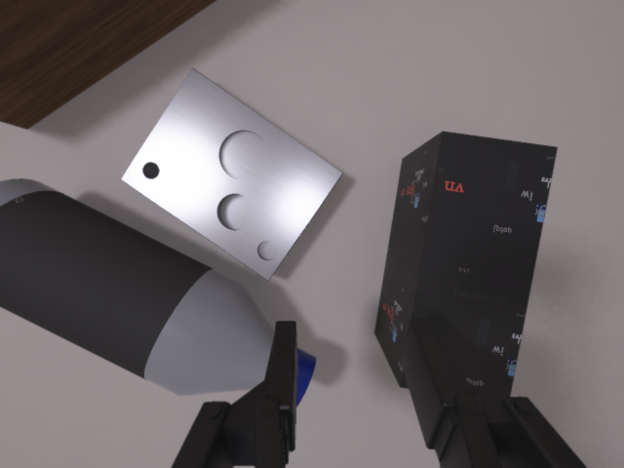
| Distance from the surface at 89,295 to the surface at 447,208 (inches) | 6.8 |
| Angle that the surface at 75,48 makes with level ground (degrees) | 90 |
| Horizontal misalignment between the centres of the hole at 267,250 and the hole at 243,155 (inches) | 2.4 |
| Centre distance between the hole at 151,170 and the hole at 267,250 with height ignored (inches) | 3.4 |
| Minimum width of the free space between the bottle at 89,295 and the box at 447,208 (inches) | 1.6 |
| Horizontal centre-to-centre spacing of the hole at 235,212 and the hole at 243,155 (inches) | 1.4 |
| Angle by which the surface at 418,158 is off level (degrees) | 90 |
